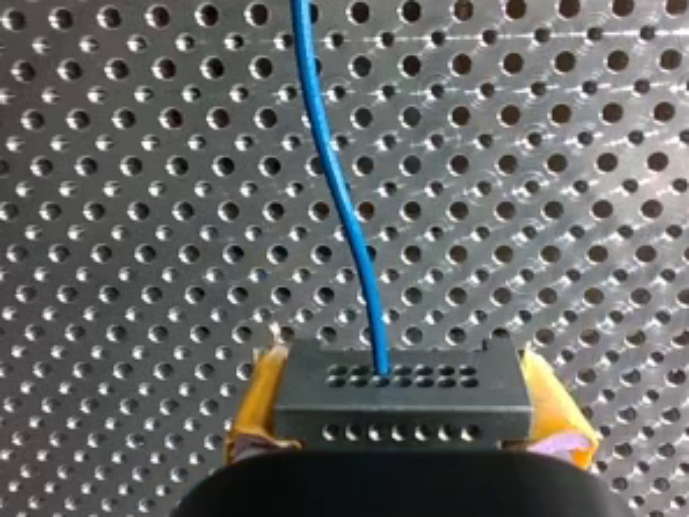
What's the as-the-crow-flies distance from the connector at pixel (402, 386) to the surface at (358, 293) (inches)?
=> 8.1 inches
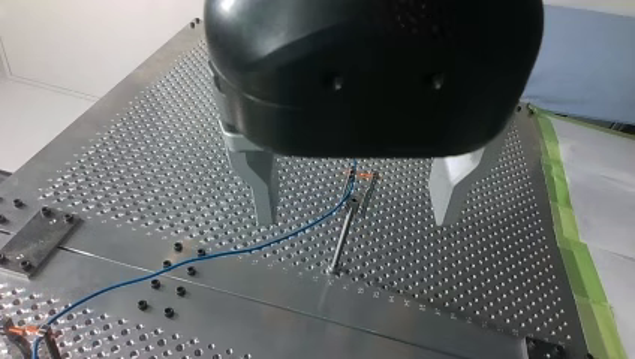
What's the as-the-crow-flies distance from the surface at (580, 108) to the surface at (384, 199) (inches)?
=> 25.8 inches
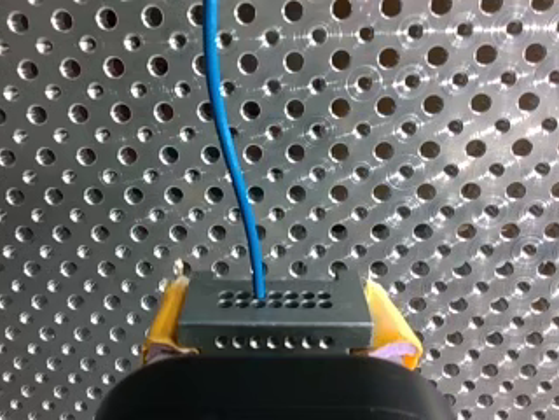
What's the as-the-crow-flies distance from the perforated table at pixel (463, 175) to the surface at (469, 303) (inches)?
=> 2.7 inches
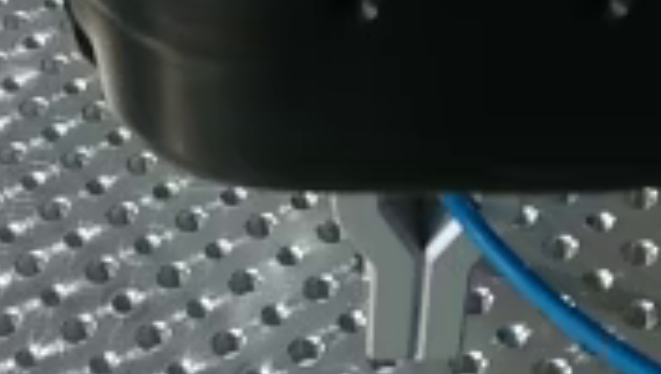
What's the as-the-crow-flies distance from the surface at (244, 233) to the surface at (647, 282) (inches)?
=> 4.2 inches
